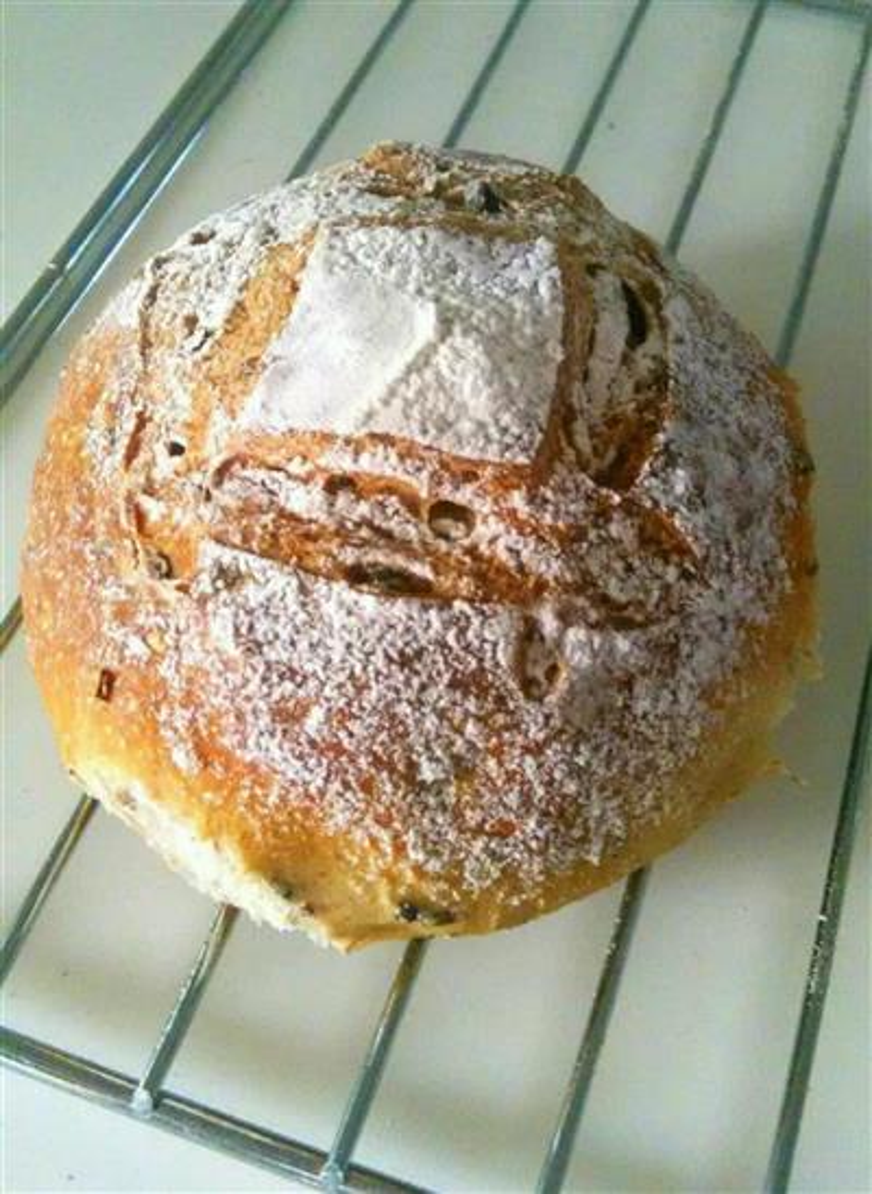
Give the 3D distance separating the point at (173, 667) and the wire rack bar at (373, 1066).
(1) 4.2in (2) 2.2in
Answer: 1
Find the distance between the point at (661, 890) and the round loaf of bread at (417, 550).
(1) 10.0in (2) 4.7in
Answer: 2
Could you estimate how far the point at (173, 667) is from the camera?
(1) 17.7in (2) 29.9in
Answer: 1
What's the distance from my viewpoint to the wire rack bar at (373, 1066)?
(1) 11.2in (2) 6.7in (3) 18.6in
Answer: 3
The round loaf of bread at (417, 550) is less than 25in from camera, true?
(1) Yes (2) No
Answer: 1
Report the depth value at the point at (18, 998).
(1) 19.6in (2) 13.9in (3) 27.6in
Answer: 1
